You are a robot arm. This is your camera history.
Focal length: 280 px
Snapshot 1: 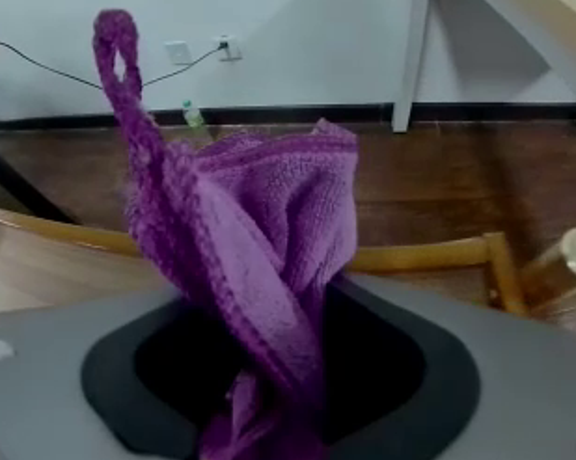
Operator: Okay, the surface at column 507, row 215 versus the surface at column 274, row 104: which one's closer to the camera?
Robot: The surface at column 507, row 215 is nearer the lens.
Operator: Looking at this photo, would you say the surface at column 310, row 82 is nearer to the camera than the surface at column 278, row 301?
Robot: no
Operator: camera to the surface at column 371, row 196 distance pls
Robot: That's 919 millimeters.
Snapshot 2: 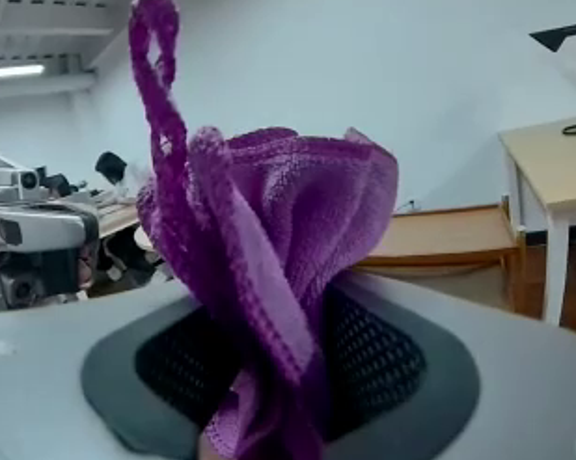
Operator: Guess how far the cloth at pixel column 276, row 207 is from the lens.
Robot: 89 millimeters.
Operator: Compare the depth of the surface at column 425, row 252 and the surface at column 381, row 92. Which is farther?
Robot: The farther one is the surface at column 381, row 92.
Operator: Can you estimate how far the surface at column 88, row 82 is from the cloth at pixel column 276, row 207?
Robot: 4705 millimeters or so.
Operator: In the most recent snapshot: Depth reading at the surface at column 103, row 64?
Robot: Approximately 2863 millimeters.
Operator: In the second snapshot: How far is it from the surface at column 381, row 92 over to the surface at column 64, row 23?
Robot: Approximately 3167 millimeters.
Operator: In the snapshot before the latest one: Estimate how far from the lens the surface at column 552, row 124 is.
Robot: Close to 872 millimeters.
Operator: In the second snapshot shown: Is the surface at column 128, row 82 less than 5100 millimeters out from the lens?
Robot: yes
